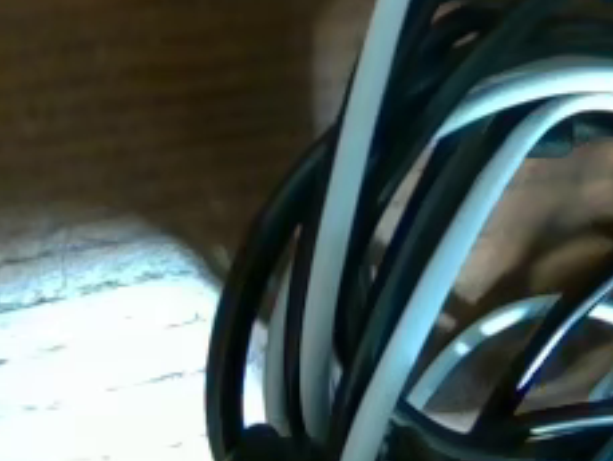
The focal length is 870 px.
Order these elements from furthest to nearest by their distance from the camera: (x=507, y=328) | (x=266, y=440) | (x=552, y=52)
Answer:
(x=507, y=328) → (x=552, y=52) → (x=266, y=440)

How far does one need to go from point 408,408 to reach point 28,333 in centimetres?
5.3

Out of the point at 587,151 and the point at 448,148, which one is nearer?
the point at 448,148

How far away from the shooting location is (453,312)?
0.134 meters

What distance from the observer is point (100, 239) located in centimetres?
12.0

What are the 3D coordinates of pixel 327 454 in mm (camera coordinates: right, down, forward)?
(2, 22, 86)

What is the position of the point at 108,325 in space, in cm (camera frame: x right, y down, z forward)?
(-2.8, 1.3, 12.5)

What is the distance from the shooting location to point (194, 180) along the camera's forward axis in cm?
12.0

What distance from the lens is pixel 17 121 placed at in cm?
11.2

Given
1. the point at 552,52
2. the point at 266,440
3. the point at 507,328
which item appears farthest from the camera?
the point at 507,328

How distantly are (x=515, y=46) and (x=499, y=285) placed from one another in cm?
4.3

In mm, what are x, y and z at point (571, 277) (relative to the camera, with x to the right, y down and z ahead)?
(42, 7, 139)

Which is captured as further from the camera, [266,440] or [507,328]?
[507,328]

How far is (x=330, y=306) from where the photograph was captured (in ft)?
0.296

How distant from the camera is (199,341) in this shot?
0.129 metres

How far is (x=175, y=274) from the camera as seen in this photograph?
12.4 cm

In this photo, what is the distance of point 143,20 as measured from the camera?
0.110 meters

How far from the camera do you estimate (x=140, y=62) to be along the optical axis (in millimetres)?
112

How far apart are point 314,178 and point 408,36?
1.9cm

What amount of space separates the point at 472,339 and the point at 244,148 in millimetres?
46

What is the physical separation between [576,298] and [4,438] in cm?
8.5

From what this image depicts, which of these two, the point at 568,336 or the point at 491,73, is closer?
the point at 491,73

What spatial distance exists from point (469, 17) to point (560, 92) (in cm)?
1.5
